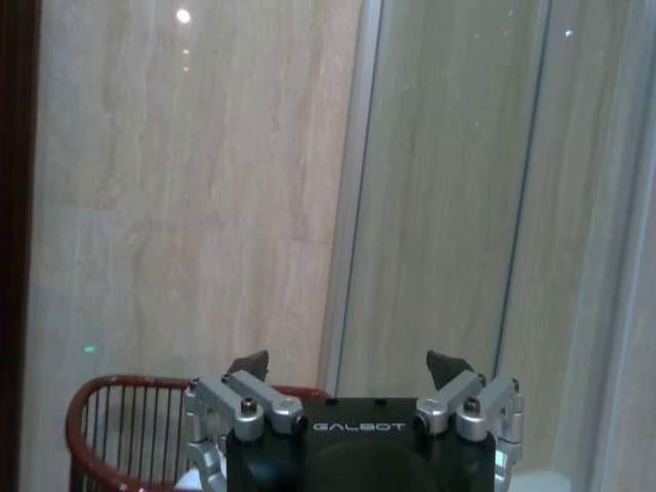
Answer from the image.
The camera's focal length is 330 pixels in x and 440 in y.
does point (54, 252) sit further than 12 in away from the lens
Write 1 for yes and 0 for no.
1
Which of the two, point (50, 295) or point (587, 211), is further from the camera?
point (50, 295)
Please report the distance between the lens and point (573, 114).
about 13.4 in
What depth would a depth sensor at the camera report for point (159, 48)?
about 21.9 in
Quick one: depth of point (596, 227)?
about 12.8 in
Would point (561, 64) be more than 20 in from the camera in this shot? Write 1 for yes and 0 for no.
0
